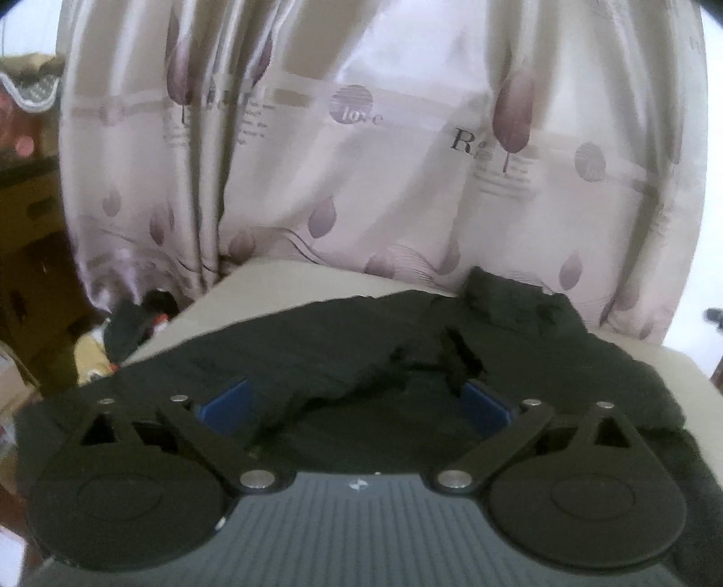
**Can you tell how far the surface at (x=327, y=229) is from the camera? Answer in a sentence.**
It's about 64.3 cm away.

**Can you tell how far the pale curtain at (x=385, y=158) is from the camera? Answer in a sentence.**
It's about 56.5 cm away.

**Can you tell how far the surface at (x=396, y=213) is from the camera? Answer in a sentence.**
It's about 60.6 cm away.

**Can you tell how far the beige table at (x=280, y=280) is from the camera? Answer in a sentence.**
It's about 59.1 cm away.

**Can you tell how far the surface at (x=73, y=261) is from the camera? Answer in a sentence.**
It's about 61.6 cm away.

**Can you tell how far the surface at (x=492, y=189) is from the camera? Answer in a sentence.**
It's about 50.4 cm away.

